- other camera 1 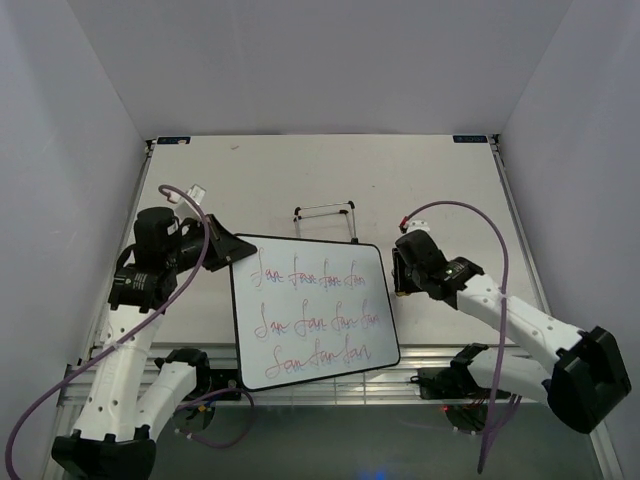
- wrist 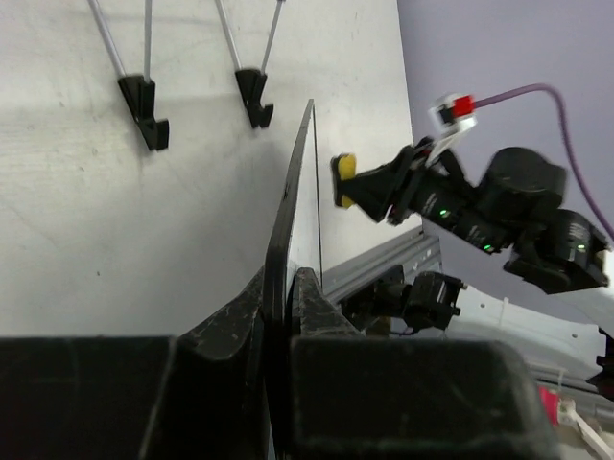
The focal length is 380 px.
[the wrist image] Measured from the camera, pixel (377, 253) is 70cm away.
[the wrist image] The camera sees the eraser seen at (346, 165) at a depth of 49cm.
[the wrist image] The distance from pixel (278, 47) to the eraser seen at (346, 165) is 19cm.
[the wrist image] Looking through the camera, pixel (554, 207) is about 36cm away.
